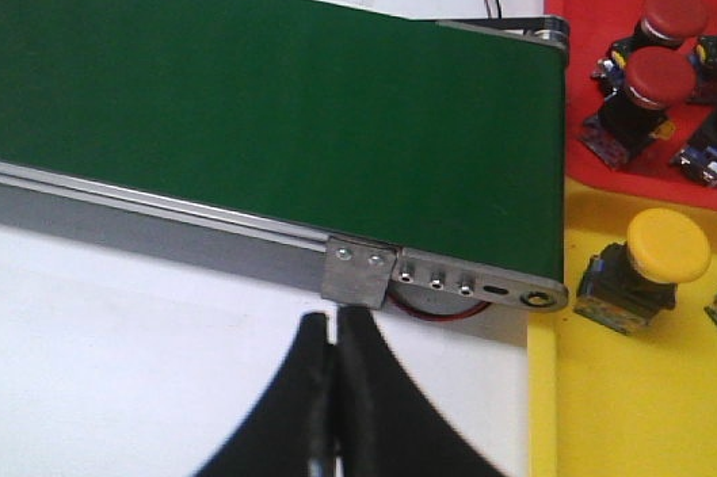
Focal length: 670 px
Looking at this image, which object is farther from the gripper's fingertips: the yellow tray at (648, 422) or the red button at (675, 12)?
the red button
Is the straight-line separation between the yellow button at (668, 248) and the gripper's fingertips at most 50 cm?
yes
